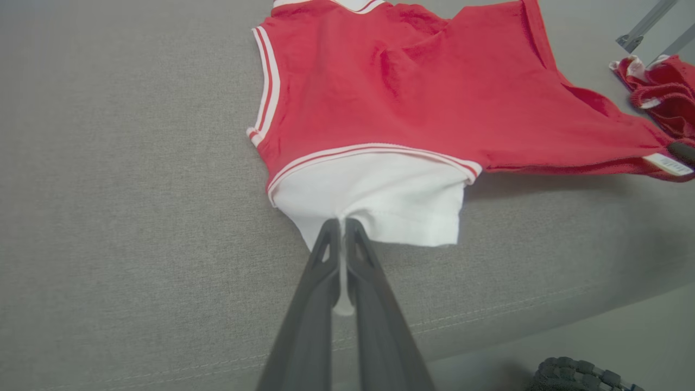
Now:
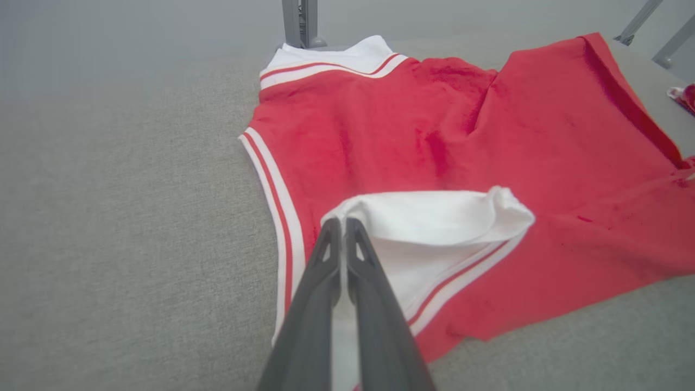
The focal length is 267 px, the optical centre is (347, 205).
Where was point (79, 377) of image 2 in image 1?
[141, 131]
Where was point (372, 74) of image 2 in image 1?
[358, 11]
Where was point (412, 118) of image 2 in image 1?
[374, 40]
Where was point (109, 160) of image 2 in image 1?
[167, 36]
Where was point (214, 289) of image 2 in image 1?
[223, 105]
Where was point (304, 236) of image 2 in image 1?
[281, 89]
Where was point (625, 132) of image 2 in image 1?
[535, 74]
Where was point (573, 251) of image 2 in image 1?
[454, 127]
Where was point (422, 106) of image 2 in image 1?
[385, 35]
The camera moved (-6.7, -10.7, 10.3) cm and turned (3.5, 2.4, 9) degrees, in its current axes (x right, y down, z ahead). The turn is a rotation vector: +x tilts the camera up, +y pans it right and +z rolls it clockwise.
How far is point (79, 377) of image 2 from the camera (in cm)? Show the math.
In image 1: (141, 131)
Lens distortion: too large to triangulate
Depth by eye ≈ 12.1 cm
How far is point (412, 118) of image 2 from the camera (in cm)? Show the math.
In image 1: (374, 40)
Lens distortion: small
Without the rotation = (374, 40) rotated by (-3.5, -2.4, -9) degrees = (338, 61)
Disparity in x = 338 - 412 = -74 px
Pixels from centre = 338 - 347 = -9 px
Depth = (focal length × move right - pixels from centre × move ahead) / disparity = (267 × (-6.7) - (-9) × 10.3) / (-74) = (-1788.9 - (-92.7)) / (-74) = -1696.2 / (-74) = 22.9 cm
